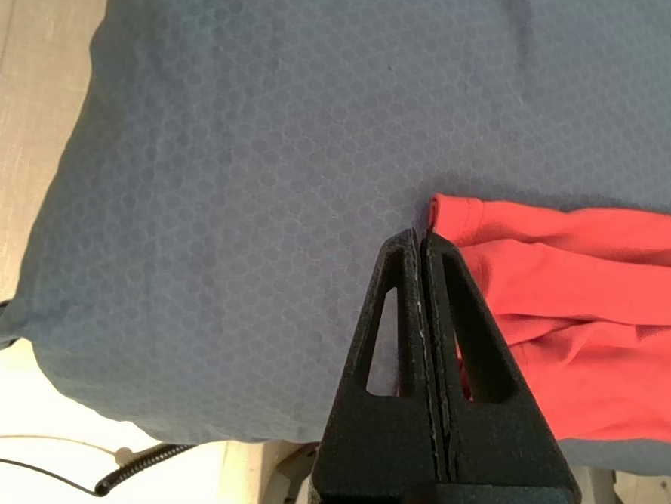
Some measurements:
Q1. Find which of point column 302, row 18 and point column 359, row 483 lies farther from the camera.
A1. Point column 302, row 18.

Q2. Give the 3D distance separating point column 436, row 56 and point column 635, row 342.
A2. Approx. 17.8cm.

Q3. how far away is point column 436, row 56 from the camera in this shot
A3. Approx. 23.4cm.

Q4. What distance is there between point column 478, row 69 and point column 302, row 18?
A4. Approx. 8.7cm.

Q5. I want to know how far point column 478, row 69 is from the camera.
A5. Approx. 23.9cm.

Q6. How far apart are point column 306, row 363 and point column 515, row 222 in real space, point to point?
A6. Approx. 12.0cm.

Q7. How far from the camera would you say point column 515, row 222 is?
A7. Approx. 22.5cm.

Q8. Please report the distance between the lens and point column 306, row 363.
A8. Approx. 23.8cm.

